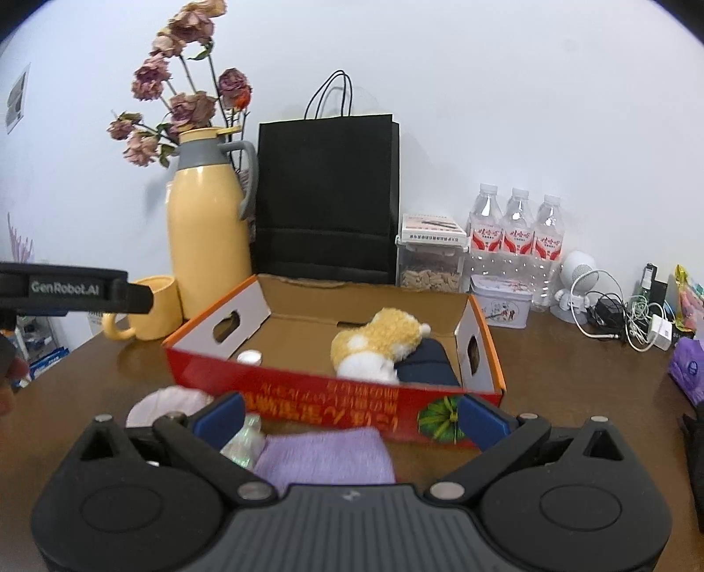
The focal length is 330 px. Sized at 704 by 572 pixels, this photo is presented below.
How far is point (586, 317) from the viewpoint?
528 mm

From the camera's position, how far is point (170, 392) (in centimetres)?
28.7

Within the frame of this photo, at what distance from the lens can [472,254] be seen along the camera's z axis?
0.552m

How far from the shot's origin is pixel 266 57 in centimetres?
52.2

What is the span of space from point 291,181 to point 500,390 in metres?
0.475

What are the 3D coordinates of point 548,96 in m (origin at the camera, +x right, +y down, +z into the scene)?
(0.372, -0.419, 0.429)

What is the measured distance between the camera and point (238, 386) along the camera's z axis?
0.290m

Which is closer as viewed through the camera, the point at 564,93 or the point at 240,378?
the point at 240,378

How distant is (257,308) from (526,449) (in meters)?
0.456

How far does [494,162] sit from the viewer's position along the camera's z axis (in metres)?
0.520

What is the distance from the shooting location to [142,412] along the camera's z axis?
0.248 m

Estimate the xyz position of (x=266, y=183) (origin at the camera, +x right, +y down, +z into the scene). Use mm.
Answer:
(-156, -243, 546)

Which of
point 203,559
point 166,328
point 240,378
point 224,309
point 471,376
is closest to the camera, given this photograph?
point 203,559

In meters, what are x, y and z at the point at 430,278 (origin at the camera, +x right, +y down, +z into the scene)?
(0.125, -0.063, 0.515)

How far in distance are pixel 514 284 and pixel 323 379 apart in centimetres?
40.3

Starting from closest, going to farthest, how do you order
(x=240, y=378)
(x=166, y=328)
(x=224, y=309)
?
1. (x=240, y=378)
2. (x=224, y=309)
3. (x=166, y=328)

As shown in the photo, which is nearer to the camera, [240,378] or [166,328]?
[240,378]

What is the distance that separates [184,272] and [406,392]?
0.400 metres

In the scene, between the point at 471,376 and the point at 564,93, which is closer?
the point at 471,376

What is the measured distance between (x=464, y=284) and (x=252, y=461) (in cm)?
46.2

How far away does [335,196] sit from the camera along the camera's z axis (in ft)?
1.706

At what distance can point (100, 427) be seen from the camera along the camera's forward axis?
6.7cm

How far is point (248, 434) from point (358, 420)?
3.87 inches
